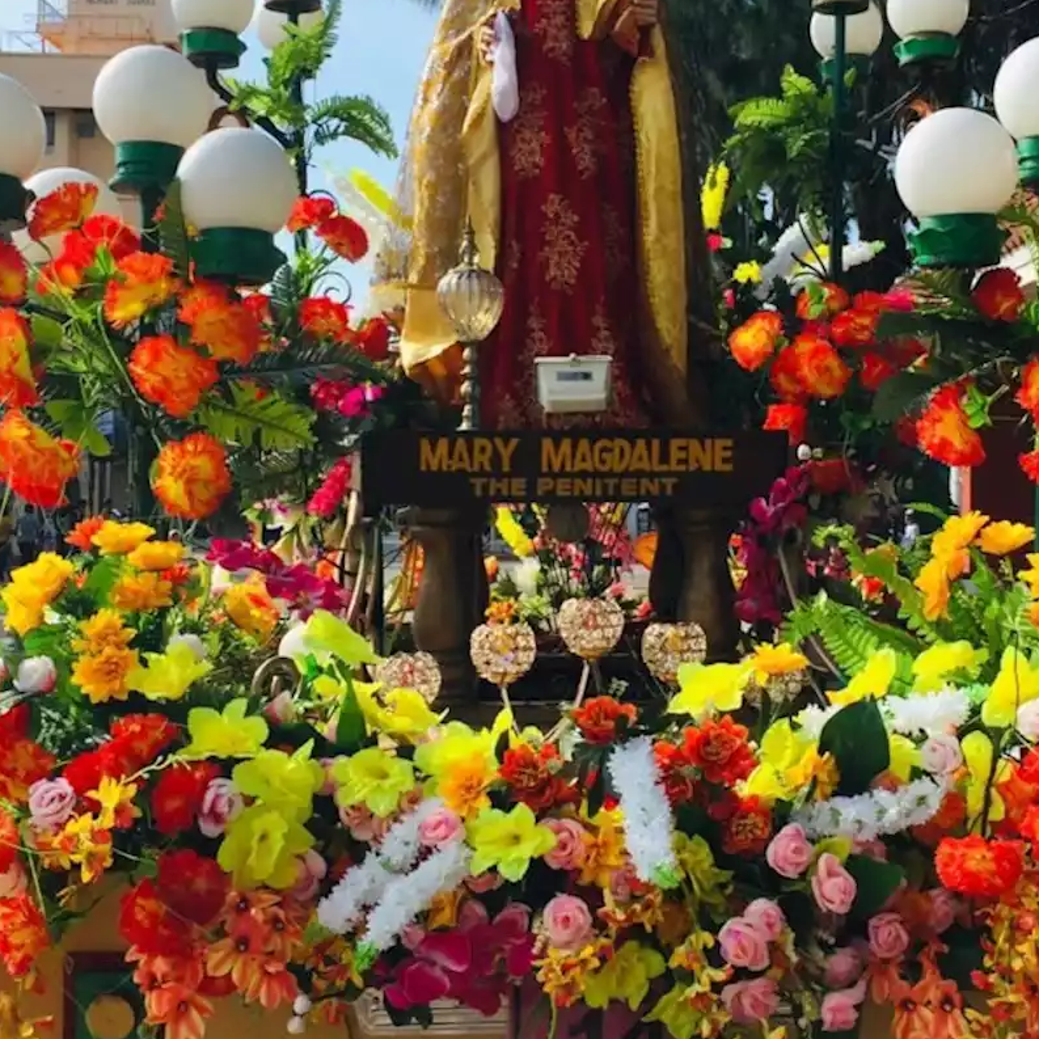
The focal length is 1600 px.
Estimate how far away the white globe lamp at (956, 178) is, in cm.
323.6
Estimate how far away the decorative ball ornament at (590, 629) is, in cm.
347.5
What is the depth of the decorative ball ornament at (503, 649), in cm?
337.7
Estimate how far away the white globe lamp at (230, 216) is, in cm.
327.9
